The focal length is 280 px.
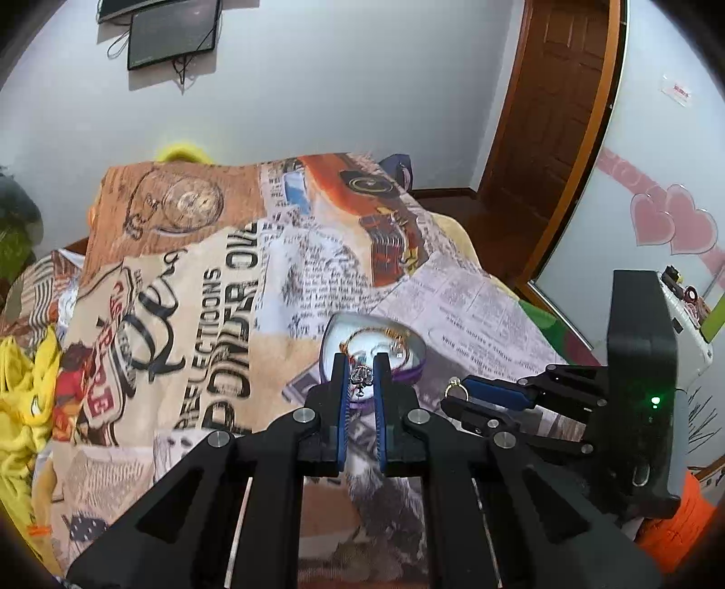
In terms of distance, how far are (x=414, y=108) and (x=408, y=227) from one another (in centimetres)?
135.4

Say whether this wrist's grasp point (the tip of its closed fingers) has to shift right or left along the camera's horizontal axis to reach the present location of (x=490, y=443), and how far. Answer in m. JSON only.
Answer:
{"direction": "right", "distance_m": 0.036}

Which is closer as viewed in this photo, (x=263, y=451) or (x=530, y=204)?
(x=263, y=451)

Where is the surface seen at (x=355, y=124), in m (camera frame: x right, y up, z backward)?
(-0.042, 0.916, -1.333)

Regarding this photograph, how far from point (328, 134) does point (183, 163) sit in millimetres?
939

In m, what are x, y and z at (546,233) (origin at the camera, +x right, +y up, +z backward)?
(0.831, 0.268, -1.052)

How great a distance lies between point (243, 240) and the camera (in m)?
0.340

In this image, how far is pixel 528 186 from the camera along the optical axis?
1.630 metres

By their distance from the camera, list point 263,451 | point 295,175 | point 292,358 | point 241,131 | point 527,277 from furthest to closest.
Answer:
point 527,277, point 241,131, point 295,175, point 292,358, point 263,451

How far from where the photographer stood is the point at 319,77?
1.052m

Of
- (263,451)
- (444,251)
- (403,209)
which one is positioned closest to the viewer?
(263,451)

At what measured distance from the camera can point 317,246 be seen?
0.374 m

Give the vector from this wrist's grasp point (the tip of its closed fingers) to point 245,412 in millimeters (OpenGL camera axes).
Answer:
(-93, -61, -61)

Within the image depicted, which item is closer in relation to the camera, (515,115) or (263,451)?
(263,451)

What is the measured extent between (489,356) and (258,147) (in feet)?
4.450

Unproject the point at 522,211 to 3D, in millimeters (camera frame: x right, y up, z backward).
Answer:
(1156, 588, -1737)

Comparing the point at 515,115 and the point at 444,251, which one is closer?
the point at 444,251

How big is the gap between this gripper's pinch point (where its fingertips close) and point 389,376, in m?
0.030

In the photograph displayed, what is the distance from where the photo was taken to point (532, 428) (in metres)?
0.208

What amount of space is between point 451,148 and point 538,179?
2.172 ft

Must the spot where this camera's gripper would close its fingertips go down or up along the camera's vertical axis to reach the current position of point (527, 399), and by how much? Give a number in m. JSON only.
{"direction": "down", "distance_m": 0.038}

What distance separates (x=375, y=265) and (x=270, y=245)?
144 millimetres

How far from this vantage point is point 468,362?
0.279 metres

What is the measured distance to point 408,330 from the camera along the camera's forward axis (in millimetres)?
271

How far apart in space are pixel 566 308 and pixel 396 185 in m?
1.023

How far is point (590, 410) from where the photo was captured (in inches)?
4.77

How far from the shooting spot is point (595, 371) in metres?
0.142
